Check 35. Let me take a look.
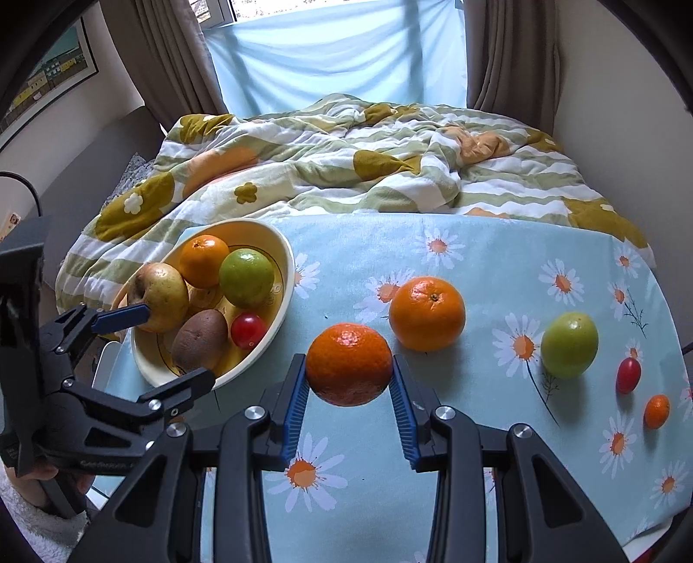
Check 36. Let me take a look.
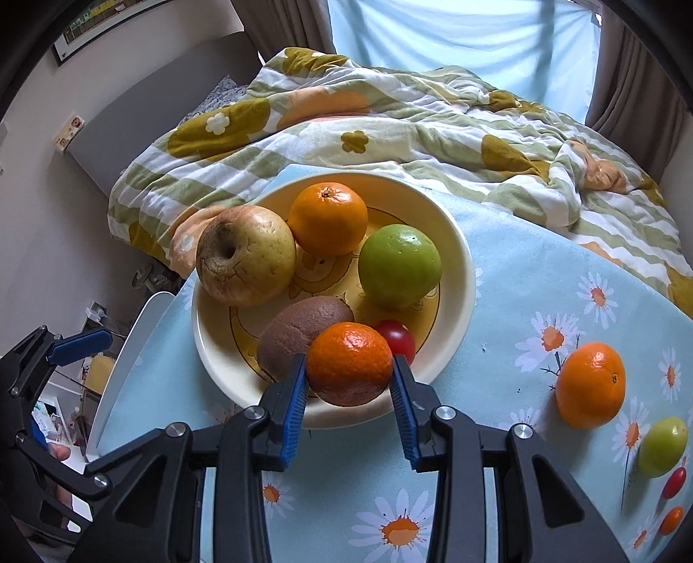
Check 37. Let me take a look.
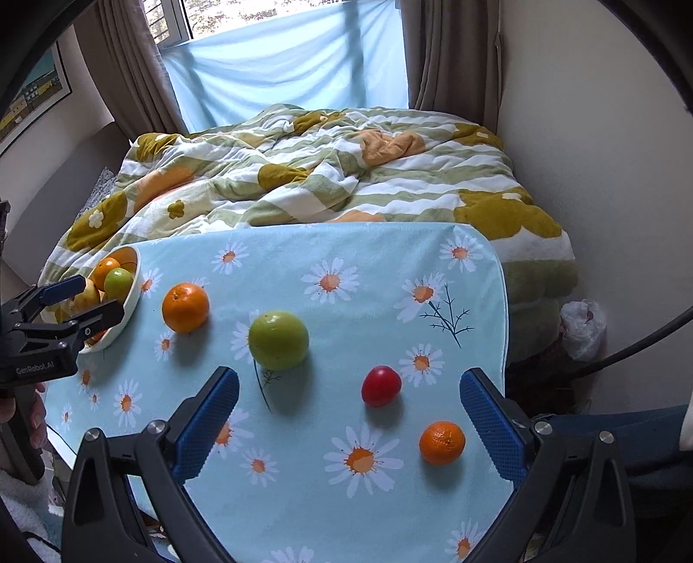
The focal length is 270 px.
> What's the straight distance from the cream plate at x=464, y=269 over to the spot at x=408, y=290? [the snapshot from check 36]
Around 4.1 centimeters.
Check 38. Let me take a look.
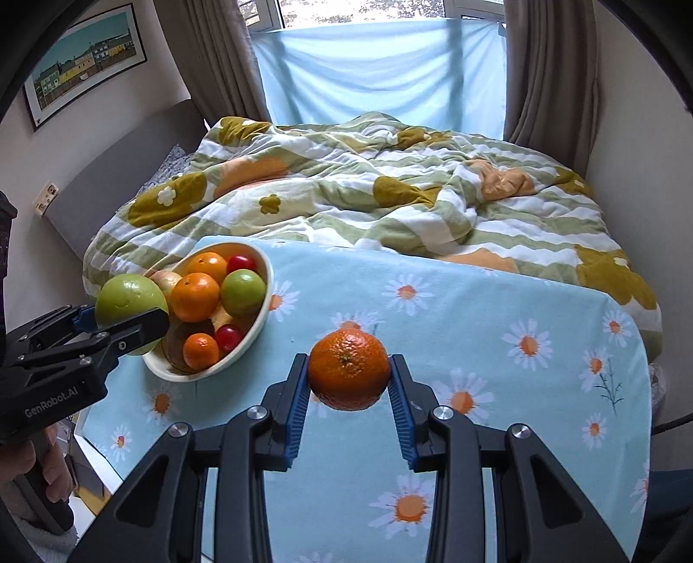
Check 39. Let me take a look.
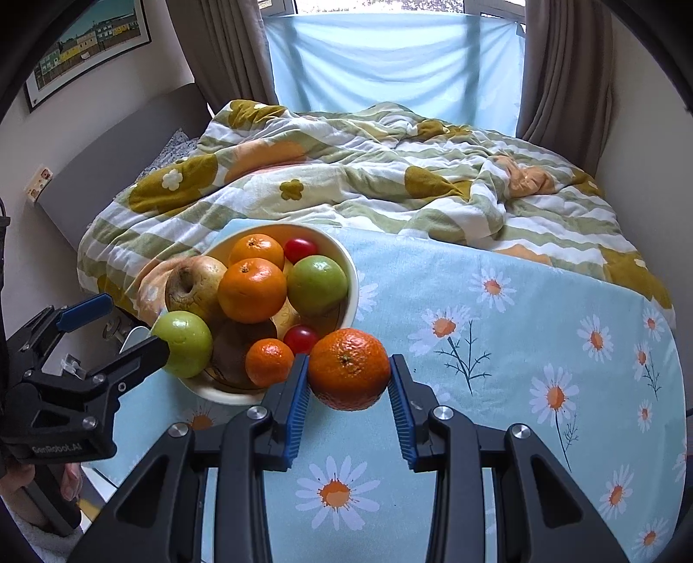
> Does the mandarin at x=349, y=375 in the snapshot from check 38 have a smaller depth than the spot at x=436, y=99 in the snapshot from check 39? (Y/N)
Y.
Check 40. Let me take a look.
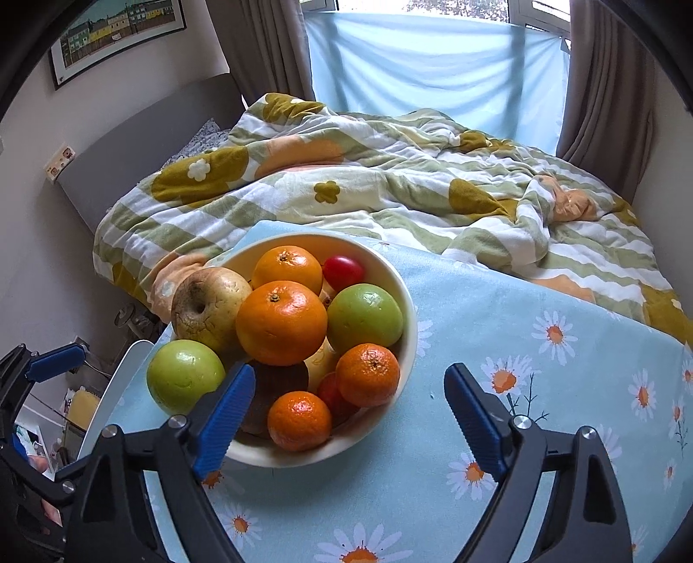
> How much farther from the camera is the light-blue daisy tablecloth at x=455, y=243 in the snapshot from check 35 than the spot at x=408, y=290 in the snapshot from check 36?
11.4 centimeters.
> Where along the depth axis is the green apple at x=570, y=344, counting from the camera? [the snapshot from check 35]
Around 14.1 centimeters.
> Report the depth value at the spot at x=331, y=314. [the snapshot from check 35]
Around 23.6 centimeters.
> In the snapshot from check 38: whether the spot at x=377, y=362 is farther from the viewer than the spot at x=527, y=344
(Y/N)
N.
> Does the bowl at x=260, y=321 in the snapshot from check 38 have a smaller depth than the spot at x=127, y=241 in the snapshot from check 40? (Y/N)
Y.
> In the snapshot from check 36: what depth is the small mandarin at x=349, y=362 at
Around 10.1 centimeters.
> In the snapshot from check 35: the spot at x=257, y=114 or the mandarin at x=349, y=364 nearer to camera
The mandarin at x=349, y=364.
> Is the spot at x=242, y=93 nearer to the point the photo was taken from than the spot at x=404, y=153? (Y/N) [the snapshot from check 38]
N.
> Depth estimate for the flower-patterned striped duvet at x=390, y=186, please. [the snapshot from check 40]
Around 60.3 centimeters.
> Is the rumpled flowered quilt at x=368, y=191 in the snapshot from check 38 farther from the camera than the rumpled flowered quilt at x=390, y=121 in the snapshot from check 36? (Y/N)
Y.
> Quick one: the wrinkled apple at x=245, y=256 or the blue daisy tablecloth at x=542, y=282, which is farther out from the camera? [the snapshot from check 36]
The blue daisy tablecloth.
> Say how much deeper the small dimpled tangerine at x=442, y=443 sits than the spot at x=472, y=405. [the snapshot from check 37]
Around 6.9 centimeters.
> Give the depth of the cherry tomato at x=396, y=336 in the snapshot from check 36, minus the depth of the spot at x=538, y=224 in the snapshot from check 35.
-11.6 centimeters.
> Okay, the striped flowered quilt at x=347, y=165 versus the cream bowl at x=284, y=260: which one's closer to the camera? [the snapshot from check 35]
The cream bowl.
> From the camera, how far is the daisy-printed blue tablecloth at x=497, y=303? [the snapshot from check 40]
Around 21.5 centimeters.
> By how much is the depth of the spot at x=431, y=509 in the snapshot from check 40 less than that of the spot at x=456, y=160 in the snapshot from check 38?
63.0 centimeters.
